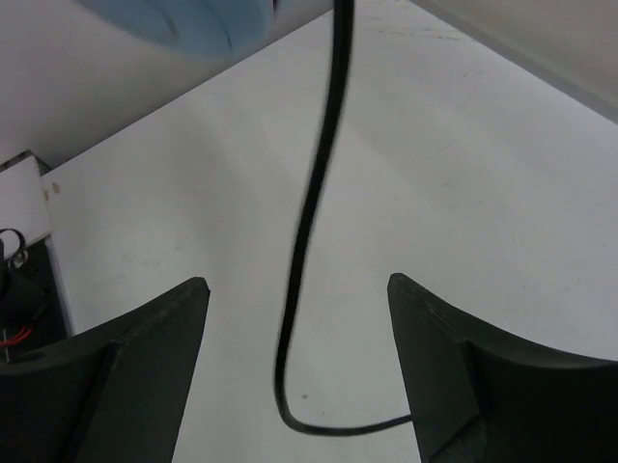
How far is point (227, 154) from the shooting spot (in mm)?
563

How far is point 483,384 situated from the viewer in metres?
0.068

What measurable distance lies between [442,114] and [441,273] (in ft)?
0.775

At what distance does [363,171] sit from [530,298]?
243 millimetres

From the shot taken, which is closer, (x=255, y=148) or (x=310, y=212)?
(x=310, y=212)

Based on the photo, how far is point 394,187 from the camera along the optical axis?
1.569 feet

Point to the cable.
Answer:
[311,212]

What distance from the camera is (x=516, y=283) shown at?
393mm

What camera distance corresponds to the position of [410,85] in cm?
55.8

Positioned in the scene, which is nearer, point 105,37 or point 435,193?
point 435,193

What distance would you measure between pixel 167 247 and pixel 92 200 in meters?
0.173

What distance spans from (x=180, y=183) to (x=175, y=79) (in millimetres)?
276

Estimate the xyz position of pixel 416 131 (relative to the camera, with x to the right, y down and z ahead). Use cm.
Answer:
(14.3, -13.9, 51.4)

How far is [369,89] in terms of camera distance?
57.0 centimetres

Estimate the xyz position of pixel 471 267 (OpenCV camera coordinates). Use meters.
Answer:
(0.173, 0.036, 0.410)

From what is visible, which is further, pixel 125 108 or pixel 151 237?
pixel 125 108

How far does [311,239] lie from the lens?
46.6cm

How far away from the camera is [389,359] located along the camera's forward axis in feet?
1.251
